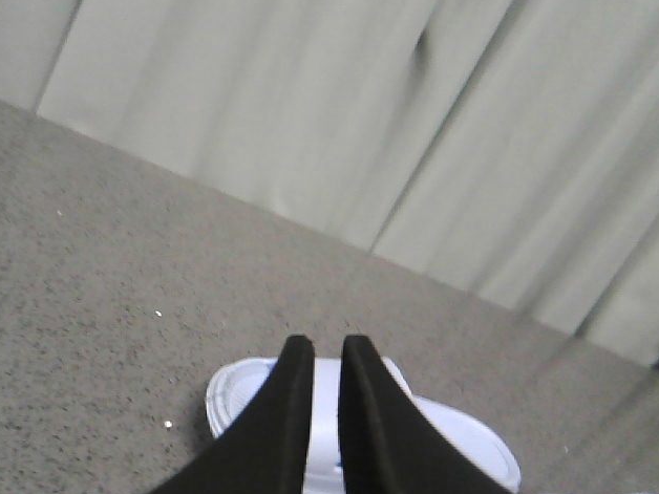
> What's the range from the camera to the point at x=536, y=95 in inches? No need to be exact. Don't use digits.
Twenty-six inches
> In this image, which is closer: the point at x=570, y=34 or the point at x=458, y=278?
The point at x=570, y=34
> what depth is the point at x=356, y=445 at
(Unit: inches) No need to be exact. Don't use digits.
Three inches
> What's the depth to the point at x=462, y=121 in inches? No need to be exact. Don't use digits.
Twenty-five inches
